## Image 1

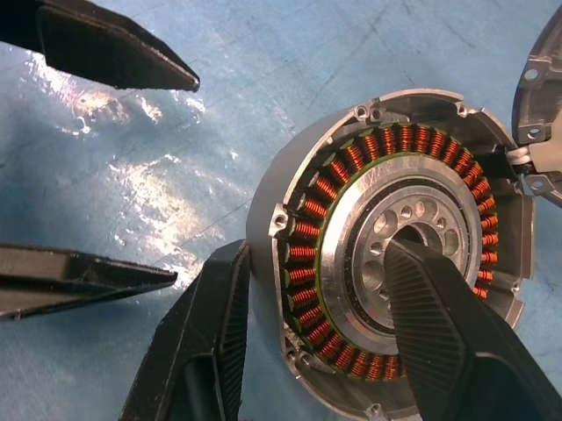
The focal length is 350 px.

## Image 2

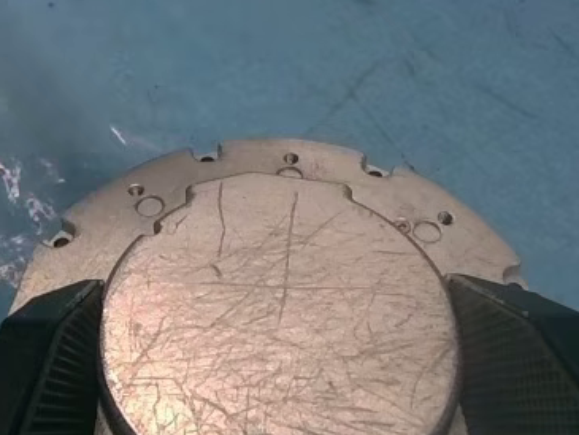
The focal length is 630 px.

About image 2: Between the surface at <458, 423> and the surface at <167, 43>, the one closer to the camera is the surface at <458, 423>.
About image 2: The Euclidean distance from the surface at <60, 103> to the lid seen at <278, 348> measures one hundred thirty-four millimetres.
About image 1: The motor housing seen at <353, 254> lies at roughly ninety-eight millimetres from the camera.
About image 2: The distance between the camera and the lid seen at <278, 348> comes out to ninety-two millimetres.
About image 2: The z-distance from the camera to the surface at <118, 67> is two hundred six millimetres.
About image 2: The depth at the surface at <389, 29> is two hundred thirty-one millimetres.
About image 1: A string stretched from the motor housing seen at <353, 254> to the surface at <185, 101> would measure one hundred two millimetres.
